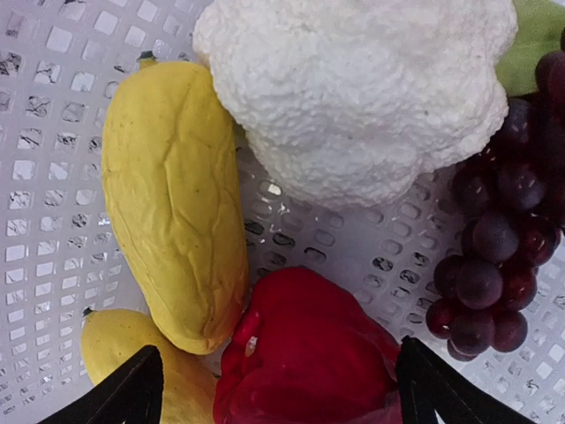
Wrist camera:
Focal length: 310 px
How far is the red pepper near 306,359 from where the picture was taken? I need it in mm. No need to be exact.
85 millimeters.

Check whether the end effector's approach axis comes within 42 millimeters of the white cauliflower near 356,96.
No.

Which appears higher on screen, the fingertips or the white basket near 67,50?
The white basket near 67,50.

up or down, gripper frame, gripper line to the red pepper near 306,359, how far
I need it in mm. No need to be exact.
9 millimeters up.

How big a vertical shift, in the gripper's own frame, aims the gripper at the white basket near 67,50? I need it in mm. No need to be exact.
100 millimeters up.

